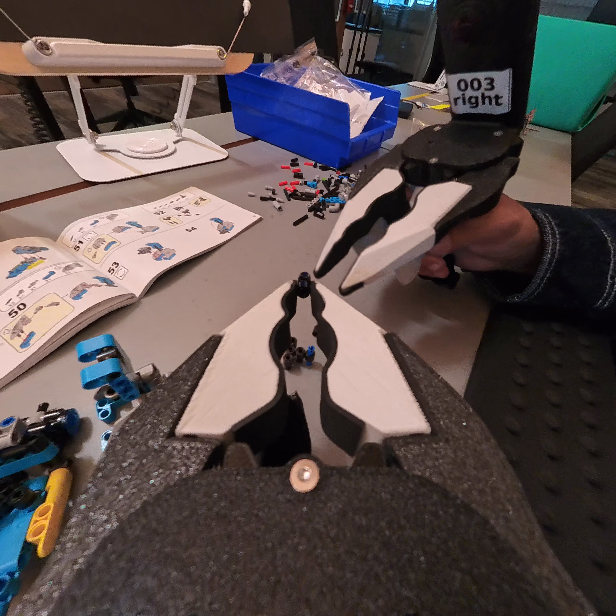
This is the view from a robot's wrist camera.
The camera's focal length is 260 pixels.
Input: What is the depth value of the spot at pixel (579, 226), in inches? Leave out the unit.
Output: 8.8
Input: Please report the distance between the lens and the spot at pixel (562, 31). Give it in inches. Leave out the unit.
Output: 32.4
Input: Measure the straight-line distance from the spot at pixel (441, 111) to the spot at pixel (245, 245). Give it in inches. Leave out the unit.
Output: 41.9
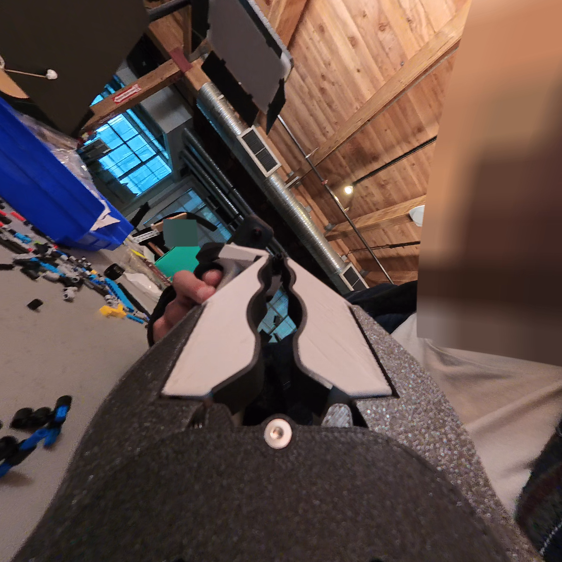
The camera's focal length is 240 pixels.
Input: What is the depth value of the spot at pixel (166, 386), in inches? Leave out the unit.
Output: 2.6
Input: Please report the distance between the lens and the spot at pixel (64, 457). Give it in inches. Leave out the unit.
Output: 5.6
Input: Measure the straight-line distance from the spot at pixel (404, 463) to the spot at pixel (222, 113). Give it in inches. Leave out the unit.
Output: 165.3
